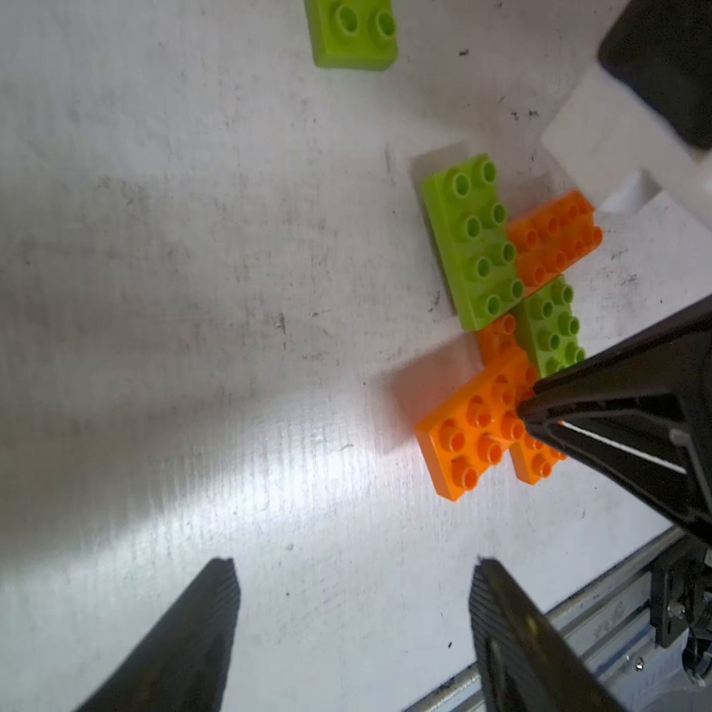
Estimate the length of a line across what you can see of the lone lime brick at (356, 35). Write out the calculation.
Actual span ≈ 3.1 cm
Edges: (310, 35), (396, 35)
Apparent span = 396 - 310 = 86 px
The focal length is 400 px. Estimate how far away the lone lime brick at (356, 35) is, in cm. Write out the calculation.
Distance from the camera = focal length * actual span / apparent span = 400 * 3.1 / 86 = 14.4 cm
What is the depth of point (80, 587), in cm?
12.3
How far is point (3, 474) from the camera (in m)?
0.112
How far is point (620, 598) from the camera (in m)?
0.290
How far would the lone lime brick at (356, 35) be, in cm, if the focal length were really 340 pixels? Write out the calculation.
Distance from the camera = focal length * actual span / apparent span = 340 * 3.1 / 86 = 12.3 cm
